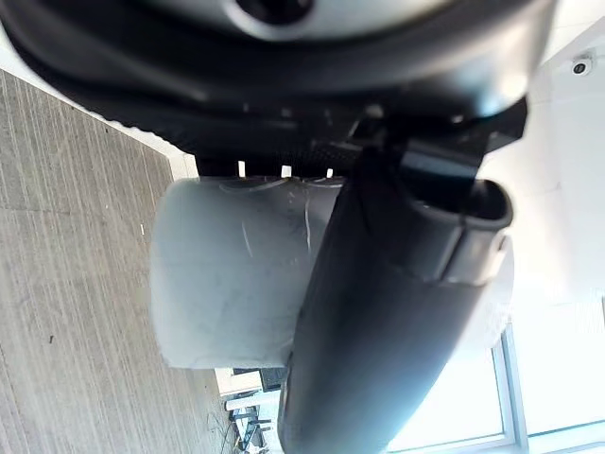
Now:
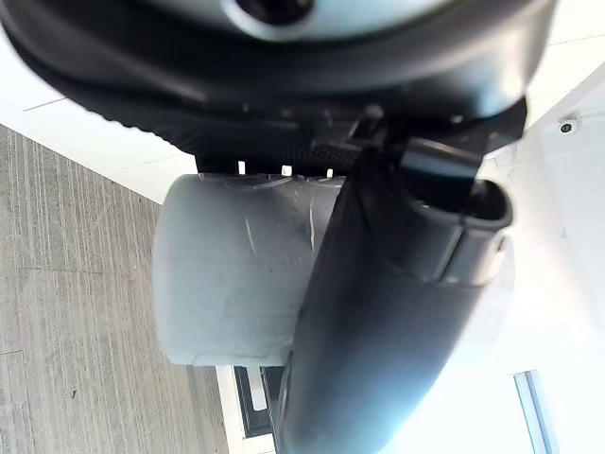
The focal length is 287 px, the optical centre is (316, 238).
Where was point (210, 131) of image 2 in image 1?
on the gripper
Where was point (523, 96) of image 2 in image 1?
on the gripper
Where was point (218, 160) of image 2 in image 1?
on the gripper
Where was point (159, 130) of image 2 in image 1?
on the gripper
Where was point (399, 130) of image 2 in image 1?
on the gripper
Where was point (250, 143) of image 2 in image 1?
on the gripper
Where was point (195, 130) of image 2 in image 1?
on the gripper
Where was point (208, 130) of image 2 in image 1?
on the gripper
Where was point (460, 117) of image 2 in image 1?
on the gripper
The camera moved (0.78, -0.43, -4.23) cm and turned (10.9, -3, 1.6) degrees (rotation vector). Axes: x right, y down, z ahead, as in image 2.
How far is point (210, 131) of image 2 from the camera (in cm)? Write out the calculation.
Same point in image 1: it moves with the camera, so can't triangulate
Depth ≈ 6.3 cm
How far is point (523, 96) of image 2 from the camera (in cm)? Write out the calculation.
Same point in image 1: it moves with the camera, so can't triangulate
Depth ≈ 5.2 cm
